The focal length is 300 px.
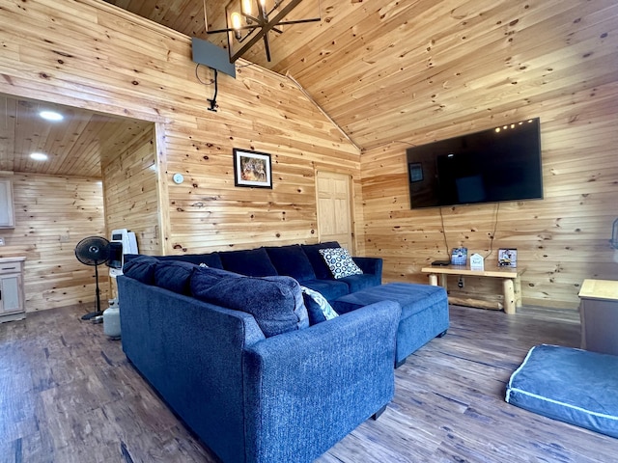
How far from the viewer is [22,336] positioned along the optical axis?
3.39 metres

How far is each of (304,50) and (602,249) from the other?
394 centimetres

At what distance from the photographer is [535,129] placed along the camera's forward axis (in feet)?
10.9

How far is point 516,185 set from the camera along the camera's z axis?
350 centimetres

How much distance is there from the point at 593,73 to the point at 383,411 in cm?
372

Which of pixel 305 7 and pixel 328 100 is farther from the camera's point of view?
pixel 328 100

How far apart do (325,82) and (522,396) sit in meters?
3.94

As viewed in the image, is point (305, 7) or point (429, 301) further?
point (305, 7)

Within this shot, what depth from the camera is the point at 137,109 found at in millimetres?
2795

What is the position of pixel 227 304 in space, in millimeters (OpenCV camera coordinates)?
(-347, 310, 1265)

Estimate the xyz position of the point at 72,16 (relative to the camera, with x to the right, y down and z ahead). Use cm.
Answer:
(-196, -178, 247)

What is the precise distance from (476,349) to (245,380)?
216cm

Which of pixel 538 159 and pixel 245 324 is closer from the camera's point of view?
pixel 245 324

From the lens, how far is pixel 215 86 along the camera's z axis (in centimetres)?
331

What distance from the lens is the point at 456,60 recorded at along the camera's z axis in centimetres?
319

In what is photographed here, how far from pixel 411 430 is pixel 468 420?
0.33 m

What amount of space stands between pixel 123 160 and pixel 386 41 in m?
3.60

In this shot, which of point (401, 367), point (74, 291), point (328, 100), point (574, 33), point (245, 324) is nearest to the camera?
point (245, 324)

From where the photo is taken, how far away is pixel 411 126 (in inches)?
168

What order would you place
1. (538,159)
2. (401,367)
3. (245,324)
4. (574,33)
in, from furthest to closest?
(538,159), (574,33), (401,367), (245,324)

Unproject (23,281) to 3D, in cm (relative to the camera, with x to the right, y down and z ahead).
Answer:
(-410, 71, 427)

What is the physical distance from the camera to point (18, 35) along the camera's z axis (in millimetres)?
2254

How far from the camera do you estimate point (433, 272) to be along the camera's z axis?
12.7 ft
